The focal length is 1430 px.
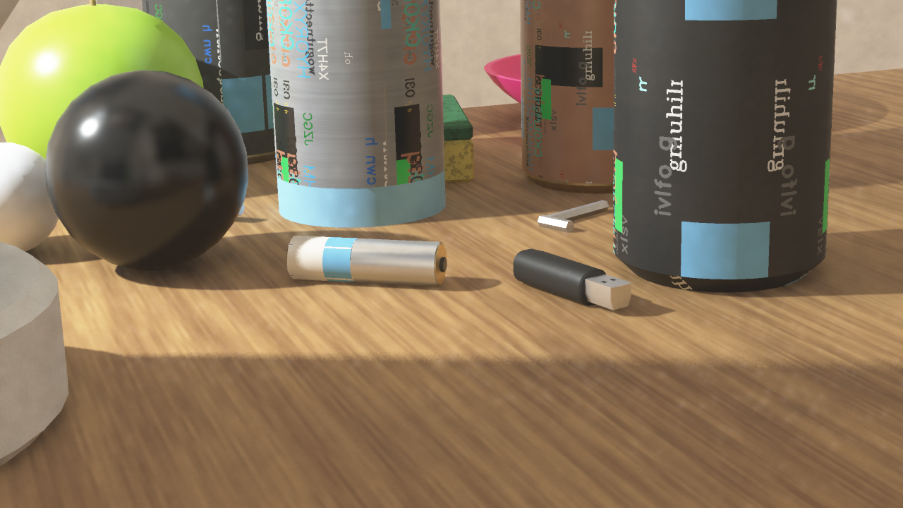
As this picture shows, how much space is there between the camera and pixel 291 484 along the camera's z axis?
314 millimetres

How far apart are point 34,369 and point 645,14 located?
20.6cm

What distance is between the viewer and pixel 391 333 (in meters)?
0.413

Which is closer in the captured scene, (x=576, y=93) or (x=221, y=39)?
(x=576, y=93)

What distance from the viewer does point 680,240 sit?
0.437m

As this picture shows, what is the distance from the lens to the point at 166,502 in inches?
12.06

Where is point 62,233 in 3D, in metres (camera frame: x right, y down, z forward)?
(-0.146, -0.008, 0.538)

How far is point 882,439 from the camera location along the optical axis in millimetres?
329

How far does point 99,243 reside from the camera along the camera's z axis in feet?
1.515

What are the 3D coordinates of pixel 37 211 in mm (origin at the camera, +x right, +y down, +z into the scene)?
(-143, -15, 494)

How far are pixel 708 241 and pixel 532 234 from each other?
97mm

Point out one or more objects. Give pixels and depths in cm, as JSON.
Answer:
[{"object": "plug", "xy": [571, 279], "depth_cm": 43.2}, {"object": "hex key", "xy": [571, 215], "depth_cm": 53.3}]

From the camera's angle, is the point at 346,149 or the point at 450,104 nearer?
the point at 346,149

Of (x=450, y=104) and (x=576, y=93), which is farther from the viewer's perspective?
(x=450, y=104)

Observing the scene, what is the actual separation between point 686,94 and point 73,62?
0.256 meters

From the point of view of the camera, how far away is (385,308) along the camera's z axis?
0.436 m

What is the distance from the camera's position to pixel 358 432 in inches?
13.43

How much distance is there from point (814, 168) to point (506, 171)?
0.680ft
